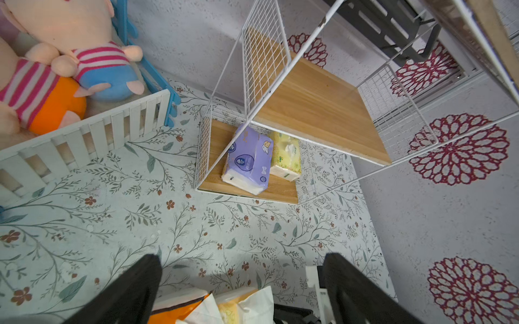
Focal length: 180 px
Query: Which way is the purple tissue pack at (249, 153) from the fingertips, left or right, and how far (m)? Reply in plain English.
Result: Roughly 0.006 metres right.
Query: Along the approach axis, how far is the crib at (101, 133) ahead of the jaws (m)? Reply in plain English.
Result: Around 0.220 metres forward.
Query: If I wanted my jaws lined up with the crib at (101, 133), how far would I slide sideways (m)? Reply in plain English.
Result: Probably 0.235 metres left.
